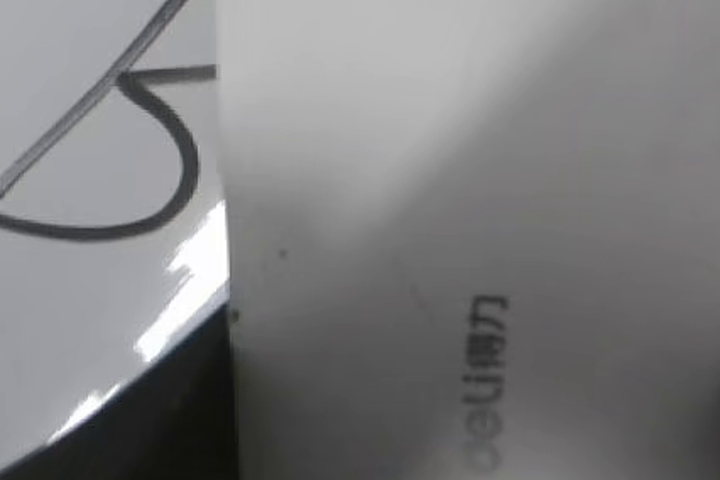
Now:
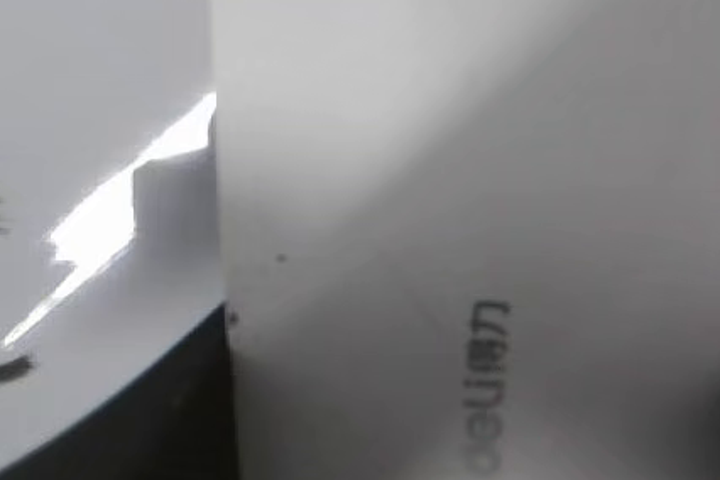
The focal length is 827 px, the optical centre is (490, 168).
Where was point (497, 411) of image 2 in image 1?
moved
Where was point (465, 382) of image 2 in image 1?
moved
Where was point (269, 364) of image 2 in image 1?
moved
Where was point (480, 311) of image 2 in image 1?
moved
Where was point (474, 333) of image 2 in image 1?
moved
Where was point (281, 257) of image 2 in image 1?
moved
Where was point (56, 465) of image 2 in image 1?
on the gripper
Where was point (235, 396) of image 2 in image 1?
on the gripper
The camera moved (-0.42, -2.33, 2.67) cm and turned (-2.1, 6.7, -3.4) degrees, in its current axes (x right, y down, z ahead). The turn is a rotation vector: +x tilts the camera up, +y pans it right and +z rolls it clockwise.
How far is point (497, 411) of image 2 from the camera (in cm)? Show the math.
In image 1: it moved, so can't triangulate
Depth by eye ≈ 9.5 cm
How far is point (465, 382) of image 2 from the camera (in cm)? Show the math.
In image 1: it moved, so can't triangulate
Depth by eye ≈ 9.4 cm
